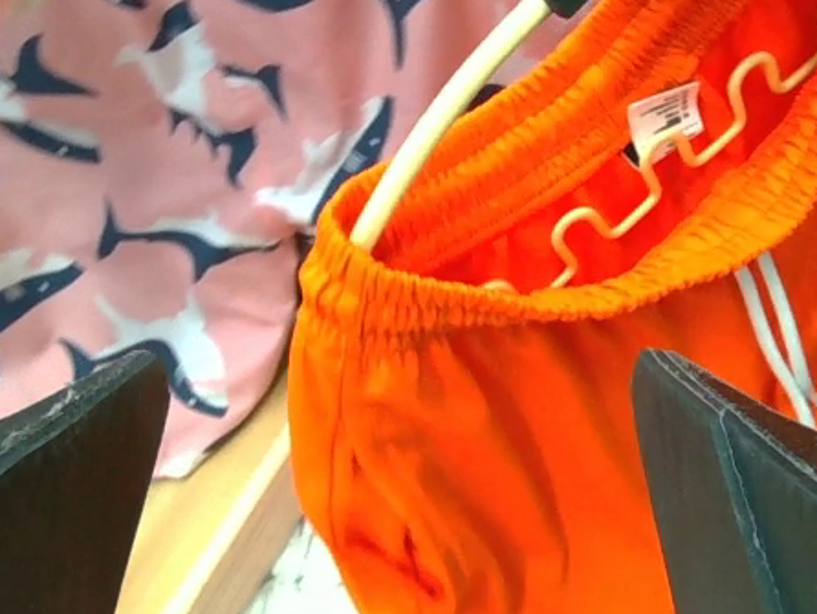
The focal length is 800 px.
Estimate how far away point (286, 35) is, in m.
0.43
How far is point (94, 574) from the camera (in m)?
0.12
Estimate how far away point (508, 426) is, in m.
0.32
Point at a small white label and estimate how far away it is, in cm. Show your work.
Position in the image: (664, 114)
Edges: (633, 137), (698, 113)
Size in pixels = √((698 - 633)² + (137 - 113)²) = 69 px
Physical size ≈ 2.8 cm
Distance = focal length × physical size / size in pixels = 800 × 2.8 / 69 = 32.5 cm
